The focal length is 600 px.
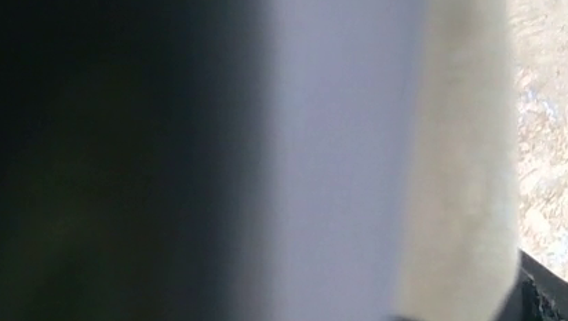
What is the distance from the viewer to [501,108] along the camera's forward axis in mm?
248

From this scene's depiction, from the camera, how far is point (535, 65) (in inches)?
9.95

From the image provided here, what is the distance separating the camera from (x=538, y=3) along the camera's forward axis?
0.26 meters

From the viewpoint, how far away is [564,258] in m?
0.22

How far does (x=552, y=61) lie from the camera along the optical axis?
25.2 centimetres
